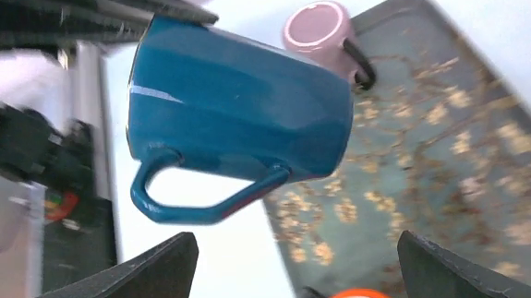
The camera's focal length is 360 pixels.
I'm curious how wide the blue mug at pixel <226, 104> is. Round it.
Approximately 11 cm.

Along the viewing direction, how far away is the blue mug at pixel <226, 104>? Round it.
Approximately 18 cm.

